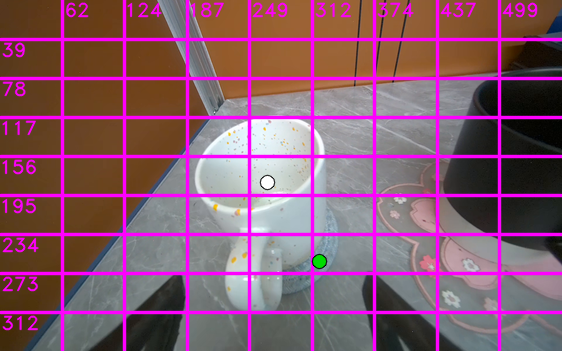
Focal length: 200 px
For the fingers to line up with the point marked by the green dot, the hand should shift 4 cm right.
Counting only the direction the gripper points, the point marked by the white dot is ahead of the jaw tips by 12 cm.
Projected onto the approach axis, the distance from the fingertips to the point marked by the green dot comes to 6 cm.
